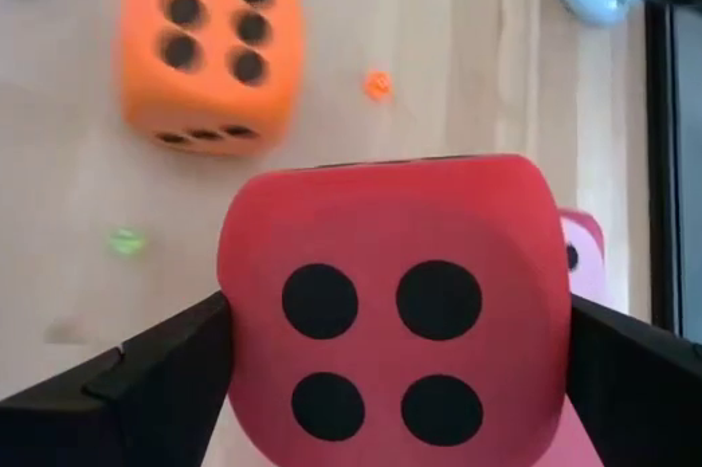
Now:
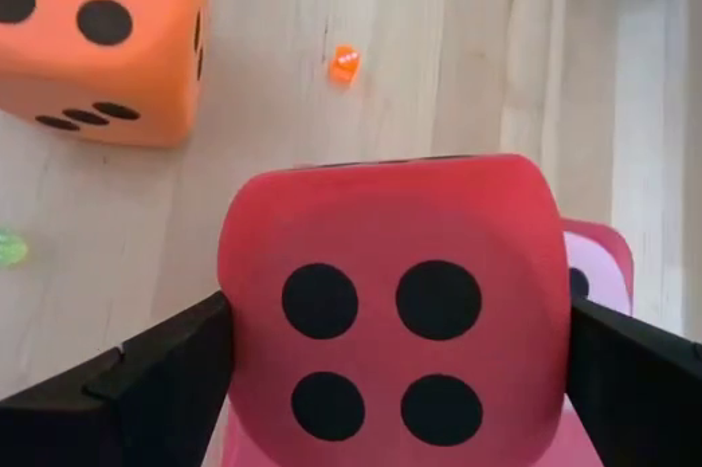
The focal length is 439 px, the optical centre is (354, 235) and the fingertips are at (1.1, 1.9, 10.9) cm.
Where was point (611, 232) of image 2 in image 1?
[589, 216]
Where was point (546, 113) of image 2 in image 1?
[528, 120]
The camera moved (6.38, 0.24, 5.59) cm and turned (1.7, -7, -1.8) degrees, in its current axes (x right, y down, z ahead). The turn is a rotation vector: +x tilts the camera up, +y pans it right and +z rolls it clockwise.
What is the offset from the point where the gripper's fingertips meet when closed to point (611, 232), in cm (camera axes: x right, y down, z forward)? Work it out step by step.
Match in image 1: (589, 216)
Lens distortion: small
Corrected for the turn = (589, 216) rotated by (-1.7, 7, 1.8) degrees = (663, 237)
Parallax in x = 663 − 611 = 52 px
Pixels from centre = 663 − 354 = 309 px
Depth = (focal length × move right − pixels from centre × move ahead) ÷ parallax = (439 × 6.38 − 309 × 5.59) ÷ 52 = (2800.82 − 1727.31) ÷ 52 = 1073.51 ÷ 52 = 20.6 cm
Right of the camera = (x − centre x) × depth ÷ focal length = (611 − 354) × 20.6 ÷ 439 = 12.1 cm
Down from the camera = (y − centre y) × depth ÷ focal length = (232 − 235) × 20.6 ÷ 439 = -0.1 cm
From the fingertips = (right, down, depth) − fingertips = (12.1, -0.1, 20.6) − (1.1, 1.9, 10.9) = (11.0, -2.0, 9.7) cm
Is that point where the fingertips would close? no
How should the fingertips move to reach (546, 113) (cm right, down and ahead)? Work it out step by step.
Match in image 1: (528, 120)
Lens distortion: small
Corrected for the turn = (528, 120) rotated by (-1.7, 7, 1.8) degrees = (596, 134)
Parallax in x = 596 − 546 = 50 px
Pixels from centre = 596 − 354 = 242 px
Depth = (focal length × move right − pixels from centre × move ahead) ÷ parallax = (439 × 6.38 − 242 × 5.59) ÷ 50 = (2800.82 − 1352.78) ÷ 50 = 1448.04 ÷ 50 = 29.0 cm
Right of the camera = (x − centre x) × depth ÷ focal length = (546 − 354) × 29.0 ÷ 439 = 12.7 cm
Down from the camera = (y − centre y) × depth ÷ focal length = (113 − 235) × 29.0 ÷ 439 = -8.1 cm
From the fingertips = (right, down, depth) − fingertips = (12.7, -8.1, 29.0) − (1.1, 1.9, 10.9) = (11.6, -10.0, 18.1) cm
Is that point where the fingertips would close? no
